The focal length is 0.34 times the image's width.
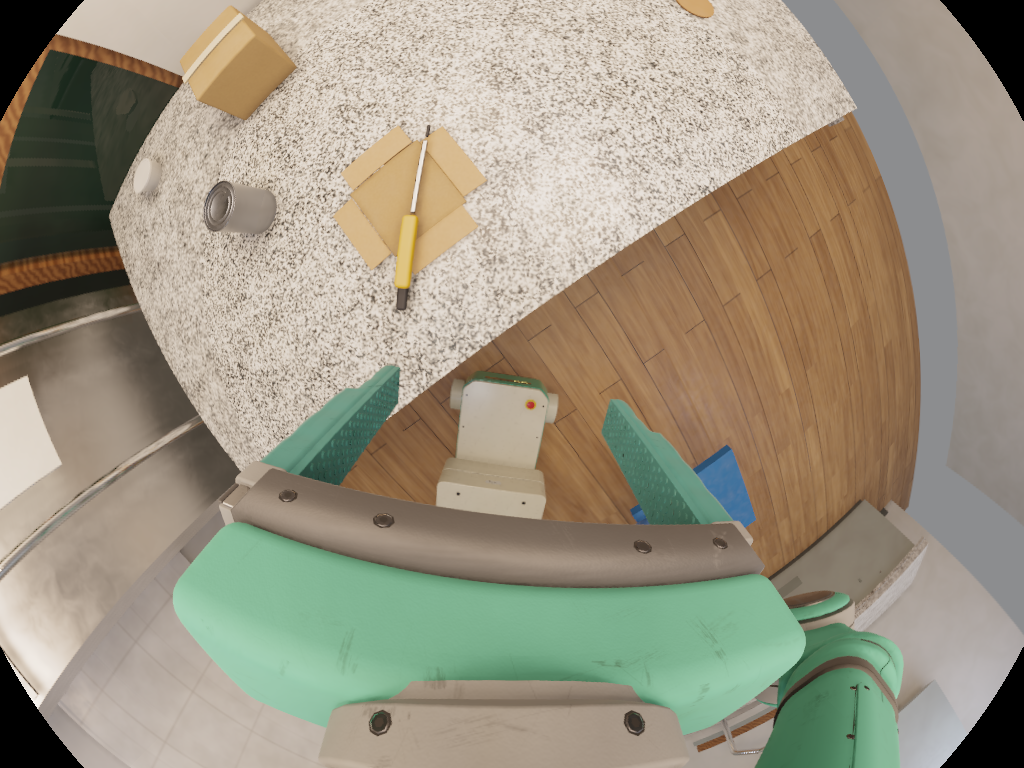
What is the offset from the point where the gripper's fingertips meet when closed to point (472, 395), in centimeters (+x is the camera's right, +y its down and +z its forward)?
(-15.6, 3.6, 119.6)

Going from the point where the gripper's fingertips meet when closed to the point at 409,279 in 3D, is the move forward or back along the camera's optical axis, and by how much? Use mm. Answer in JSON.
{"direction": "forward", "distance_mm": 352}

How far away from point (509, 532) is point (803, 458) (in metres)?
2.650

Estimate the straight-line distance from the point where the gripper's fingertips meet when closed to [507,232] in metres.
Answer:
0.439

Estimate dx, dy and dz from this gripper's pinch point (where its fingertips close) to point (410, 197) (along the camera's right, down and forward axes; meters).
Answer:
(-0.174, -0.338, 0.323)

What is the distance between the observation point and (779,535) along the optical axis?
1.965 meters

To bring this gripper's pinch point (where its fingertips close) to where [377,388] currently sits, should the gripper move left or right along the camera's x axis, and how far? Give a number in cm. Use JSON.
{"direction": "left", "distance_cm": 6.2}

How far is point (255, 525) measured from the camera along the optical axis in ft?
0.181

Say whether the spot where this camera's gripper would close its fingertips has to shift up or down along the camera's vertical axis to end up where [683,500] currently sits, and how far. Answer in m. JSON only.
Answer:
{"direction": "down", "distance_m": 0.032}

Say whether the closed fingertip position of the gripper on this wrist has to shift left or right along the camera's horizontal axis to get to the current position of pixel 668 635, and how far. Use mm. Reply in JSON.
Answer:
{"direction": "right", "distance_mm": 33}

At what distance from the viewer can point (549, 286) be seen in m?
0.583

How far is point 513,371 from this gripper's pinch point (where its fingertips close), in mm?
1392

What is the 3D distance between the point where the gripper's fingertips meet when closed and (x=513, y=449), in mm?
1298

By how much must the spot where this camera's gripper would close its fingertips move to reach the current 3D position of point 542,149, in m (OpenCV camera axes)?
(0.058, -0.417, 0.298)

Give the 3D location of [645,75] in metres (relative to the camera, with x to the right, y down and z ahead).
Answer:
(0.256, -0.591, 0.442)

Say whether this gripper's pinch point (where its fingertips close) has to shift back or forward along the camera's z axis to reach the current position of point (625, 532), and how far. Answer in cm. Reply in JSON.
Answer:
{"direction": "back", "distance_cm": 13.3}

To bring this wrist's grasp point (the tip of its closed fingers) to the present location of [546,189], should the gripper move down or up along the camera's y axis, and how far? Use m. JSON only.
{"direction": "up", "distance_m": 0.344}

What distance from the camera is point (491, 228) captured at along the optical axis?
0.553 meters

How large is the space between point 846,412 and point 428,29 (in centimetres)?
296.2

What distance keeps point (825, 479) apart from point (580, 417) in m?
2.145
